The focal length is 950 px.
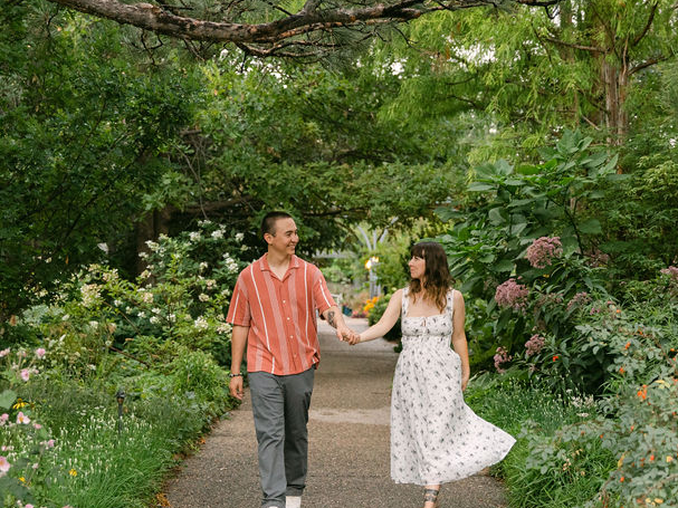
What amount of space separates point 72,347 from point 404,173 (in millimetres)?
6209

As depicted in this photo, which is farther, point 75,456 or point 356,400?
point 356,400

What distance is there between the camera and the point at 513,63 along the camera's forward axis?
1253 centimetres

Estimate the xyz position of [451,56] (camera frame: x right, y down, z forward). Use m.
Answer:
(1.49, -2.61, 12.57)

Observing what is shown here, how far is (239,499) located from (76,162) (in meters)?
2.89

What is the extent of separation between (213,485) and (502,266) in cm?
353

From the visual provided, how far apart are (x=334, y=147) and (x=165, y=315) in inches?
296

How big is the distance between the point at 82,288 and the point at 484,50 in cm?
612

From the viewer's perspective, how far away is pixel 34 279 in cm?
737

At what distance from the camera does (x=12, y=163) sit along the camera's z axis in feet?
23.1

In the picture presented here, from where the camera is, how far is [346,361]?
51.1 ft

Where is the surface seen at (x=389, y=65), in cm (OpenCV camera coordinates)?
(87, -325, 1638)

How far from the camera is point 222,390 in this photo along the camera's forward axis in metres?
9.73

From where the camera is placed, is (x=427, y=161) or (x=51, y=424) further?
(x=427, y=161)

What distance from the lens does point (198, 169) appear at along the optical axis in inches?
581

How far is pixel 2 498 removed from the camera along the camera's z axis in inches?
153

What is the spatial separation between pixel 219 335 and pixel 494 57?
5.12m

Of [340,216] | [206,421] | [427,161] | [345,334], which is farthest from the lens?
[427,161]

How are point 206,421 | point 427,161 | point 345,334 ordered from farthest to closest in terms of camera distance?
point 427,161
point 206,421
point 345,334

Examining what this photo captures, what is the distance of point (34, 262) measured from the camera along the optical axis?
7355 millimetres

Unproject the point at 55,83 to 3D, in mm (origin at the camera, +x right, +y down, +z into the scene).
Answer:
(-2213, -1334, 7506)

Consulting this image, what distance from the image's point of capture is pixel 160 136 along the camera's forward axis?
778 centimetres

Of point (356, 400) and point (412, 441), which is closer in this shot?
point (412, 441)
